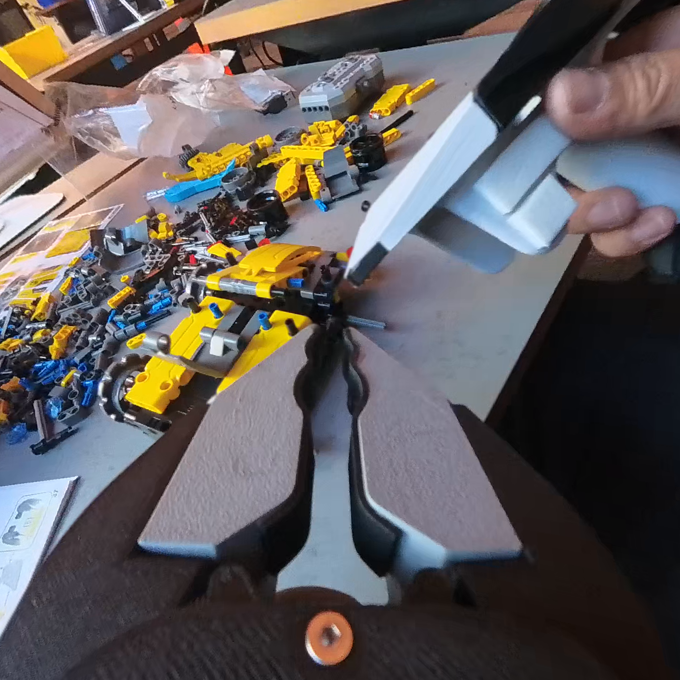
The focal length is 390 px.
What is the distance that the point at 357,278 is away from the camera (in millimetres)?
144

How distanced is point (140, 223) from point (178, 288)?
0.412 feet

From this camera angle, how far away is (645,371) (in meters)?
0.260

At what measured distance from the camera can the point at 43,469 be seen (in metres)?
0.224

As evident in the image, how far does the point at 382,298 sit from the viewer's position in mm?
243

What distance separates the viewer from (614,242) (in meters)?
0.172

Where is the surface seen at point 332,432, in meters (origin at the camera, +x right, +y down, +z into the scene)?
(-0.004, 0.046, 0.189)

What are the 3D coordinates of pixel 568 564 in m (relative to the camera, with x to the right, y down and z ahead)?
(0.036, 0.036, 0.060)

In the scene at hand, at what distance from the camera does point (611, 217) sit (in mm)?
161

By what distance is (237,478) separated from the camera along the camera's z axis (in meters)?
0.074

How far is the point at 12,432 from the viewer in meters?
0.251

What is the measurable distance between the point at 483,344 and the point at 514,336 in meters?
0.015

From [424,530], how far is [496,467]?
0.88 inches

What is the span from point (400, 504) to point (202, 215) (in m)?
0.367

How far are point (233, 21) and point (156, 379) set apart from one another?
2.447 feet

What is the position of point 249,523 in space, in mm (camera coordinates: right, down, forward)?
(-16, 32, 65)

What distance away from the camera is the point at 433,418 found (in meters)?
0.090

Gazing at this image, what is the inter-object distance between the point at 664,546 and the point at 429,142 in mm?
227
